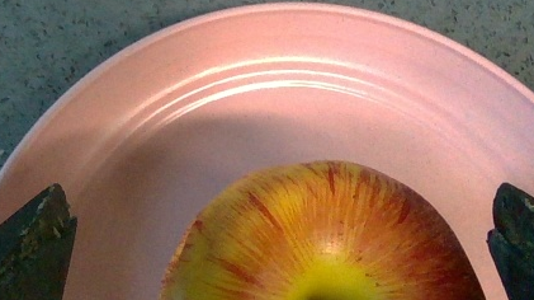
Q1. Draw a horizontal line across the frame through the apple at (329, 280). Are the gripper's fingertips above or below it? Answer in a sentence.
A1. The gripper's fingertips appear above the apple at (329, 280) in the frame.

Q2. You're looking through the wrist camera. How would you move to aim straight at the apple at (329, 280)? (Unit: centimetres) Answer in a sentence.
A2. Shift it 1.1 centimeters right and 1.4 centimeters down.

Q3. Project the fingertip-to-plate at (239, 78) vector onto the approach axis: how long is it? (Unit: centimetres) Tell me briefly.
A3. Approx. 8.0 centimeters.

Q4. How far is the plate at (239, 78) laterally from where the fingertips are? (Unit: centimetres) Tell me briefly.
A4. Best guess: 0.4 centimeters left.

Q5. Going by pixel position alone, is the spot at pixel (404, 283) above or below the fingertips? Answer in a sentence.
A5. The spot at pixel (404, 283) appears below the fingertips in the image.

